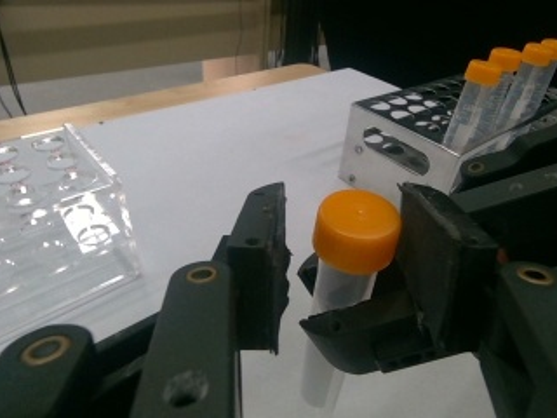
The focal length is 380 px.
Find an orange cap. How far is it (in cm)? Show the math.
Location: (359, 222)
Edges: (315, 223), (397, 240)
Apparent size = √((397 - 315)² + (240 - 223)²) = 84 px
Actual size ≈ 2.0 cm
Distance from the camera = focal length · actual size / apparent size = 380 · 2.0 / 84 = 9.0 cm
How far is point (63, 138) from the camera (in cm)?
22.7
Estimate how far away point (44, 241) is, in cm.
19.3
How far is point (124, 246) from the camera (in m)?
0.225
